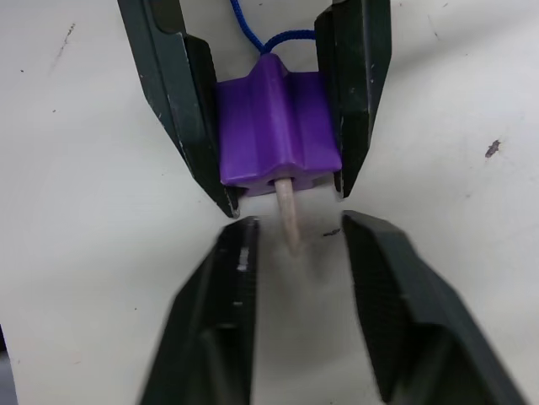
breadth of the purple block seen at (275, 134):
1 inch
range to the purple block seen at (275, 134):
3 inches
